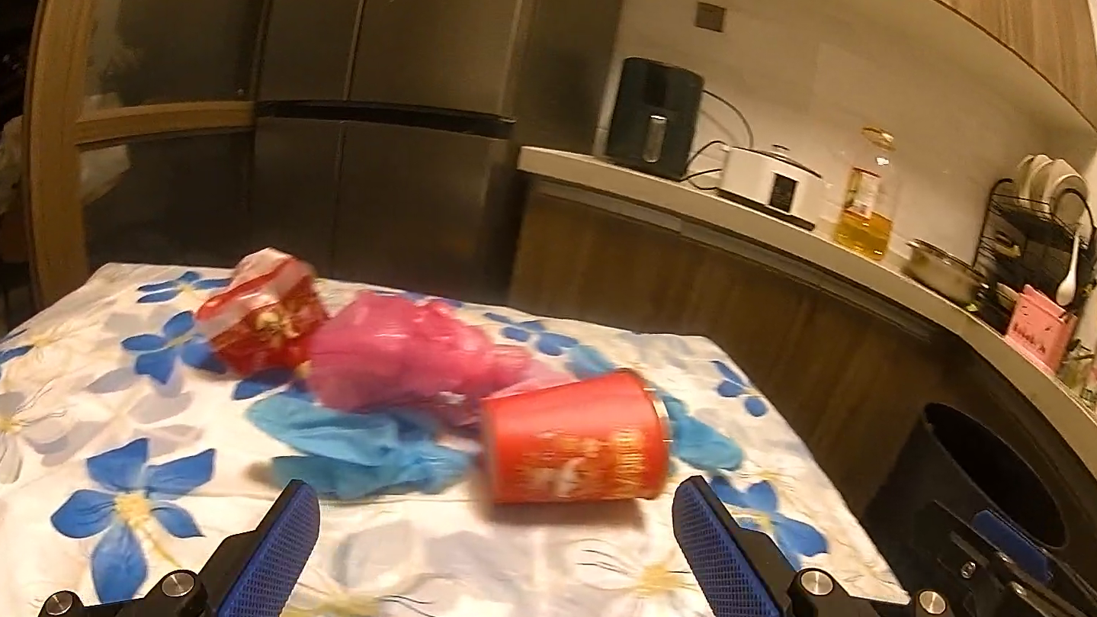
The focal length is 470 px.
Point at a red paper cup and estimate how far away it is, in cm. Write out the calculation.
Location: (575, 439)
Opposite edges: (571, 381), (579, 502)
Apparent span = √((579 - 571)² + (502 - 381)²) = 121 px
True span ≈ 5.9 cm
Depth = focal length × true span / apparent span = 470 × 5.9 / 121 = 22.9 cm
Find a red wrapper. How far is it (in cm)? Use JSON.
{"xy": [266, 321], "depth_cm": 27.1}
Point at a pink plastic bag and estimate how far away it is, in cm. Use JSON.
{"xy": [407, 359], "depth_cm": 20.9}
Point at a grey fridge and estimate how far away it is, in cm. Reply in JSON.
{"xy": [384, 54], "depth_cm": 77.3}
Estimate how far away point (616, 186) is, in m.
0.81
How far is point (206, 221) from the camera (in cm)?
109.7
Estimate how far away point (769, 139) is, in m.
1.06
